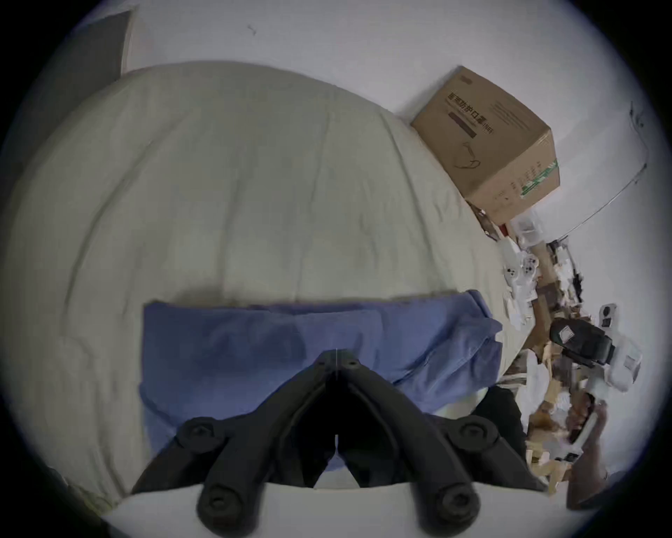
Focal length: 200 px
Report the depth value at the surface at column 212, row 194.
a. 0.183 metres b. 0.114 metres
a
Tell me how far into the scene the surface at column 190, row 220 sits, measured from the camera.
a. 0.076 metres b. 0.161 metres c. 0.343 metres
b
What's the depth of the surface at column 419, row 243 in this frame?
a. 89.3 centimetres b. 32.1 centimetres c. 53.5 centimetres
b
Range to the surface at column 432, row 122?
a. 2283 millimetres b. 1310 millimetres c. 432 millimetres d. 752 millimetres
d
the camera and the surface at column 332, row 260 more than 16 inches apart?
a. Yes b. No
b
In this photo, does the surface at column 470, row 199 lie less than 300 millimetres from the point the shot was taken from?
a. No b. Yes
a
